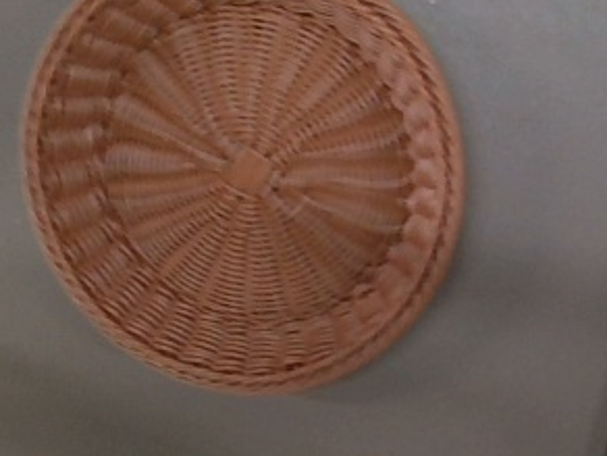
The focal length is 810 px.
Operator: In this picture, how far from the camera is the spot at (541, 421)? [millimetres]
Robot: around 572 mm
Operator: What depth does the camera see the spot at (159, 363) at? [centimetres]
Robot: around 57.3 cm
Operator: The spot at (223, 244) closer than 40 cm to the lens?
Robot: nope
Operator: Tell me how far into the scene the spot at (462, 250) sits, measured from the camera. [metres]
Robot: around 0.564 m
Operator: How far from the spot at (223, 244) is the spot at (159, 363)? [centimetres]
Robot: around 9.5 cm
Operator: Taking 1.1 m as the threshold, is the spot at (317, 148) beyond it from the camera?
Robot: nope
